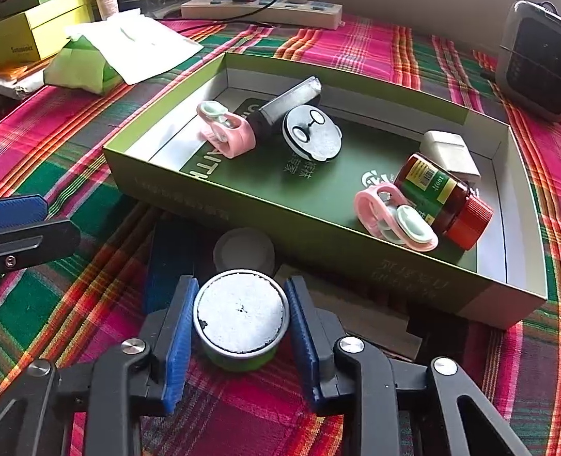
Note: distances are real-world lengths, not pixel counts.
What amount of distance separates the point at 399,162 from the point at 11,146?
339mm

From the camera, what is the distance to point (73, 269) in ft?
0.482

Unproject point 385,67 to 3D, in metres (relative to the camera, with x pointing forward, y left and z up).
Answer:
(0.312, -0.123, 0.176)

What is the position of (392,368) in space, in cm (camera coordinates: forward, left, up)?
(7.9, -3.2, -3.9)

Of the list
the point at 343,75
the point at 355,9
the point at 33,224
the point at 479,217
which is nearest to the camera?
the point at 33,224

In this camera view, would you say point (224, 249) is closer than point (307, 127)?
Yes

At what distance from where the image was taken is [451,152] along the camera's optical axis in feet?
0.600

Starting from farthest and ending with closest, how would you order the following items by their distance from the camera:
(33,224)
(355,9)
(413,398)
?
(355,9), (33,224), (413,398)

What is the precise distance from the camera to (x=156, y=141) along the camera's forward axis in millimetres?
197

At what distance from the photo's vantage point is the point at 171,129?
0.209 meters

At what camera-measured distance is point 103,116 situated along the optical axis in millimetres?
239

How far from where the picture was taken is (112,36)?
258 millimetres

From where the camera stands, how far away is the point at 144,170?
0.494 feet

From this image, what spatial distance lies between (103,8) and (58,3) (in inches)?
3.58

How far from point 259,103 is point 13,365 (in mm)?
251

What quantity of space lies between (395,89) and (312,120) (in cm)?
7.5

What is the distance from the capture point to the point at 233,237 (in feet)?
0.477

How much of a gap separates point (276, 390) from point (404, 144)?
185 mm

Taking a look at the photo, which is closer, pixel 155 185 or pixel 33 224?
pixel 33 224

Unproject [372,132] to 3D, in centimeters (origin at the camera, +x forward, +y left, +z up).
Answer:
(22.5, -7.1, 7.0)

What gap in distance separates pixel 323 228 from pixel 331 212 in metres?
0.049

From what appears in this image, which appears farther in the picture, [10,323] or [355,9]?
[355,9]

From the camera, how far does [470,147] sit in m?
0.214
